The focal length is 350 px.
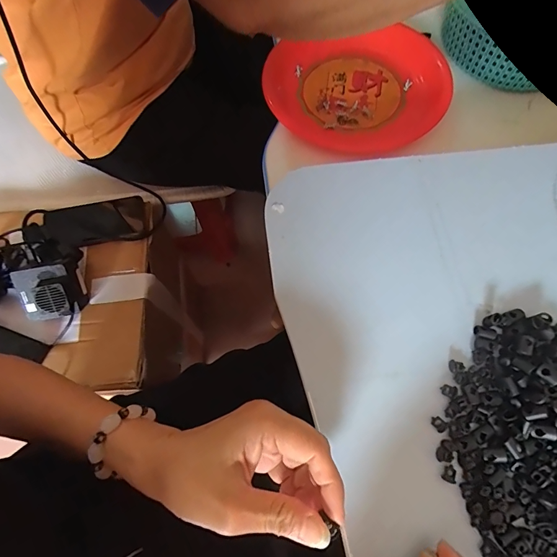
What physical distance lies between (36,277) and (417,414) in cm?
49.5

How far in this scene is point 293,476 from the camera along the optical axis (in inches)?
9.80

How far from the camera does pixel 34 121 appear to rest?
537mm

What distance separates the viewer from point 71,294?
0.508 meters

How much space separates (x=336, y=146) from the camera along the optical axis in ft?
1.427

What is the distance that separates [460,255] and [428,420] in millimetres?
145

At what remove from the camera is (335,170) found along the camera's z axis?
332 millimetres

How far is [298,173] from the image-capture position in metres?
0.327

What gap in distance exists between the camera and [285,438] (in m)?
0.220

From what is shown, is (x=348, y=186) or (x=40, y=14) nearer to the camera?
(x=348, y=186)

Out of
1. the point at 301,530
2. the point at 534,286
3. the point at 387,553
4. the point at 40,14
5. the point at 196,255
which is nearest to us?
the point at 301,530

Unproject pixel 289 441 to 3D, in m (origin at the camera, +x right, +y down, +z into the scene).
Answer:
(0.007, 0.101, 0.220)

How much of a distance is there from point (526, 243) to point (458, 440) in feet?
0.606

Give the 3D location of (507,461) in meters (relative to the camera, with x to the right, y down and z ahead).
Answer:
(0.163, 0.130, 0.251)

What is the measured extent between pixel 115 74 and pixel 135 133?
0.085 meters

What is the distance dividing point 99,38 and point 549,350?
0.544 metres

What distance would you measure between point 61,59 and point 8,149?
1.327 feet

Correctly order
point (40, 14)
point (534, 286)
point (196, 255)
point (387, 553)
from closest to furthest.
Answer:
point (387, 553) < point (534, 286) < point (40, 14) < point (196, 255)

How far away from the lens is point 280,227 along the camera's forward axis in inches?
12.54

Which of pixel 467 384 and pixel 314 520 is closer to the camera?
pixel 314 520

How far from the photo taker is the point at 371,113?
0.444 m

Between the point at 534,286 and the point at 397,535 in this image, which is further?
the point at 534,286

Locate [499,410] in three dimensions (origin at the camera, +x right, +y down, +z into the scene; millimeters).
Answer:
(167, 100, 267)
